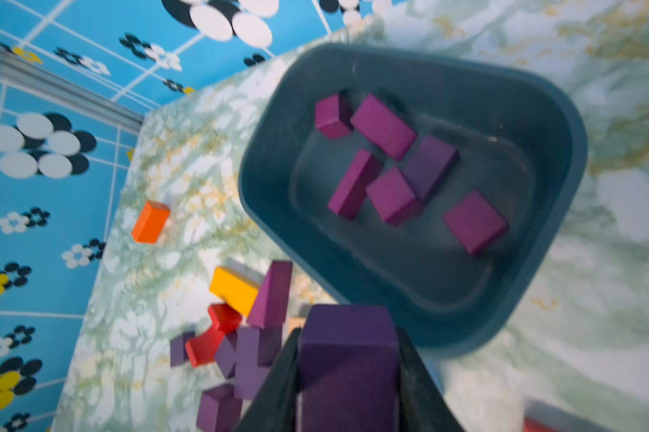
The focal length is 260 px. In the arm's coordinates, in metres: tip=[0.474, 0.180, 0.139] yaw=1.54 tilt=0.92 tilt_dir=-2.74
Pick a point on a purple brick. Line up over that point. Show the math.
Purple brick: at (349, 349)
Going straight down, the gripper lands at: (340, 342)
Error right in the image ≈ 0.013 m
Error up in the image ≈ 0.001 m
Image right, in the arm's axes = (cos(yaw), sin(yaw)) = (cos(1.54), sin(1.54)) = (0.031, 1.000)
Image up, in the arm's axes = (-sin(yaw), cos(yaw)) = (-1.000, 0.031)
Move = error right × image right + error up × image up = 0.013 × (0.031, 1.000) + 0.001 × (-1.000, 0.031) = (-0.001, 0.013) m
Goal = tip + move = (0.474, 0.180) + (-0.001, 0.013) = (0.473, 0.193) m
Length of the move = √((-0.001)² + 0.013²) = 0.013 m
Already lined up (within 0.02 m)? 0.013 < 0.02, so yes
